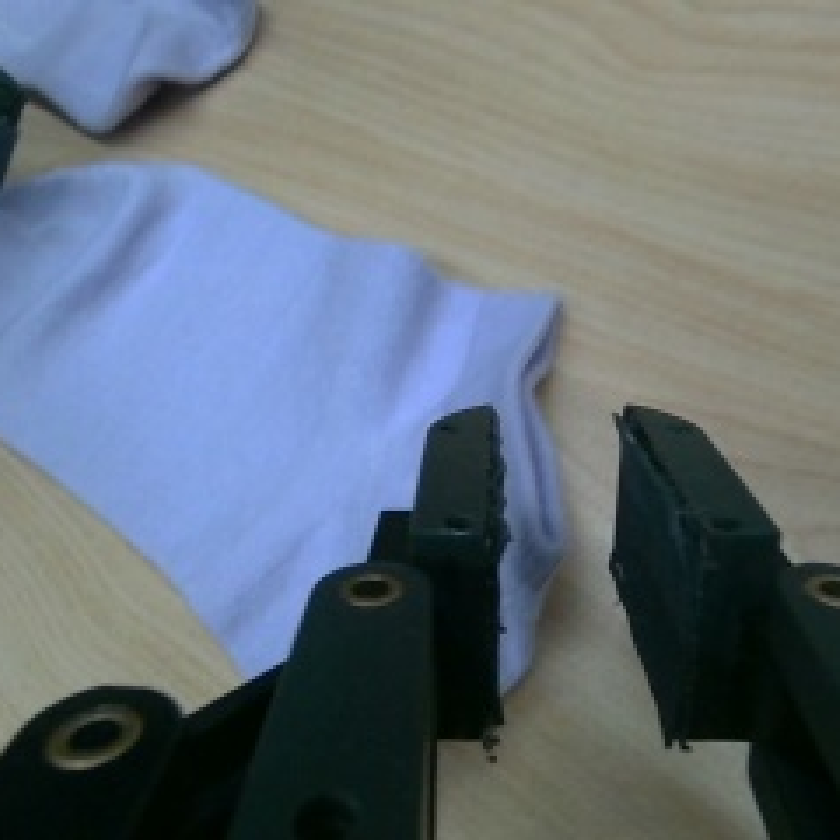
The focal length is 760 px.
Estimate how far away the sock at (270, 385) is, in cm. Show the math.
Physical size: about 8.8 cm
Endpoints: (192, 604), (326, 232)
Size in pixels = sqrt((326 - 192)^2 + (604 - 232)^2) = 395 px
Depth = focal length * physical size / size in pixels = 760 * 8.8 / 395 = 16.9 cm
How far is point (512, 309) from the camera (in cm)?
15.8
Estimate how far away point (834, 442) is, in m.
0.14
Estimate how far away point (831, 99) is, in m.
0.17
